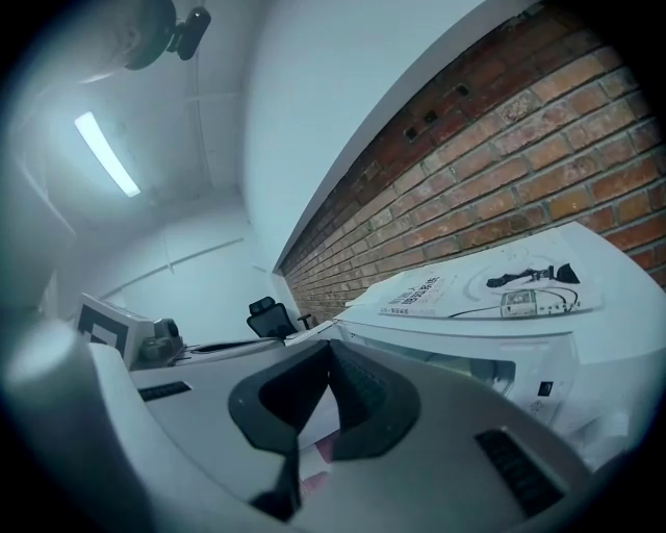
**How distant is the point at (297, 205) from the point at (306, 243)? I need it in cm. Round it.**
Roughly 44 cm

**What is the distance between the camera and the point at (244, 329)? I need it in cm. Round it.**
Roughly 211 cm

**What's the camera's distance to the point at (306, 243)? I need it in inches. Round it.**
Roughly 49 in

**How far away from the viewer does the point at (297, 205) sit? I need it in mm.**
Roughly 814 mm

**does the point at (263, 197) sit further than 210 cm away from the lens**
No

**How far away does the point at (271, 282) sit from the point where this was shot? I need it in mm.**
Roughly 2411 mm

